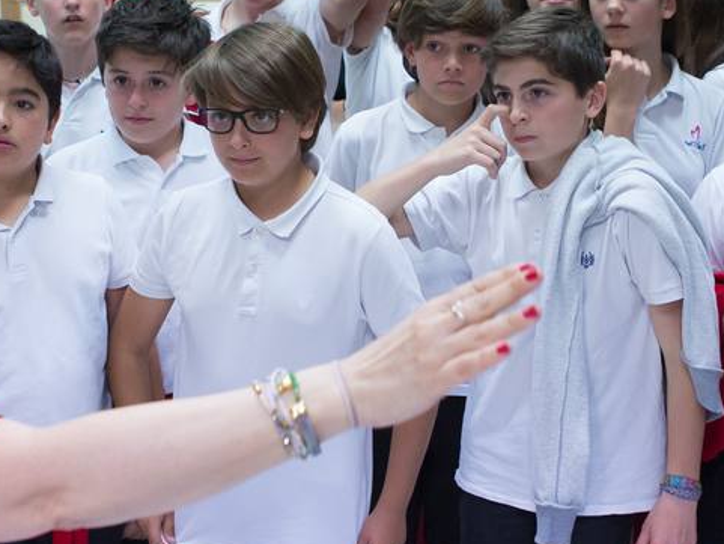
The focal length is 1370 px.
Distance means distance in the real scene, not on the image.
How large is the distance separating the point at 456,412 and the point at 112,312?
0.77 metres

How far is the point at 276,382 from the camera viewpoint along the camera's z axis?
1144 millimetres

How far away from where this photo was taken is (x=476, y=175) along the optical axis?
2564 mm

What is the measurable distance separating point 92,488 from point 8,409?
4.24ft

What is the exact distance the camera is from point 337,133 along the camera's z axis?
10.3ft

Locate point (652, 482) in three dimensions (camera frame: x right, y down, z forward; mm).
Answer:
(517, 373, 2452)

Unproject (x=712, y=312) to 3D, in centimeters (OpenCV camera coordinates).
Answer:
(60, 7, 234)

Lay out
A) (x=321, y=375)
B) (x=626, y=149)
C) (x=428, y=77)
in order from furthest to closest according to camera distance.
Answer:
(x=428, y=77)
(x=626, y=149)
(x=321, y=375)

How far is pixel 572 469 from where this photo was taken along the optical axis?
238cm

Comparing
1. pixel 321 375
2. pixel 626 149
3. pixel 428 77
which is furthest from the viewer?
pixel 428 77

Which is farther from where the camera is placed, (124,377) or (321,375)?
(124,377)

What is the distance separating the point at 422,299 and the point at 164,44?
78cm

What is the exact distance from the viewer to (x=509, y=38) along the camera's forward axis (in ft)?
7.87

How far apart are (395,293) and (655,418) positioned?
0.54 metres

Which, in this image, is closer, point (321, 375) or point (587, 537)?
point (321, 375)

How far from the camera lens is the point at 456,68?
2.93m

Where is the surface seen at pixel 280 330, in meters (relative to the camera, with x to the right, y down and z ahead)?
(-0.14, 0.10, 2.31)

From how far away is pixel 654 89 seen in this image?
303 centimetres

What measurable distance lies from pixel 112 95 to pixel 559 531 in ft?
4.27

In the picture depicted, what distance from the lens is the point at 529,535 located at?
250cm

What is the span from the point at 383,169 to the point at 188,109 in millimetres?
492

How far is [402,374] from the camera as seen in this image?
1.14m
